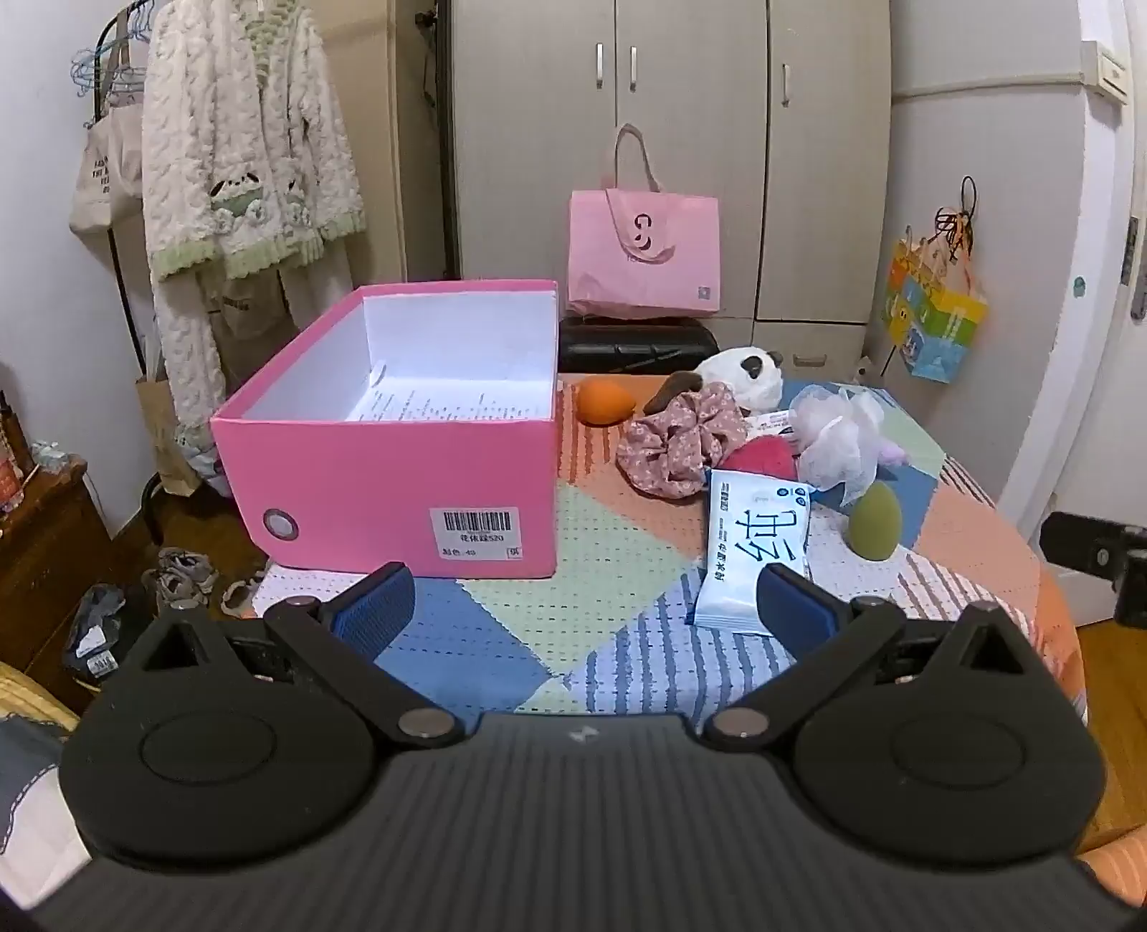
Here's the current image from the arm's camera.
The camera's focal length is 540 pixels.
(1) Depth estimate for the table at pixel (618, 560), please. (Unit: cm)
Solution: About 33.6 centimeters.
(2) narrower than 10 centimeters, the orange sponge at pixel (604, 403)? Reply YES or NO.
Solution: YES.
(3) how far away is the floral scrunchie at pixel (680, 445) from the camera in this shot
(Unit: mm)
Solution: About 384 millimeters.
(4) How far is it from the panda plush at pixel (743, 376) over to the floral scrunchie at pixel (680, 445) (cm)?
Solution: About 10.0 centimeters.
